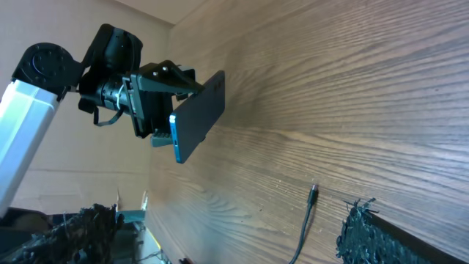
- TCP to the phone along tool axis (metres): 0.220
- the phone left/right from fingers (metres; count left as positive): 0.051
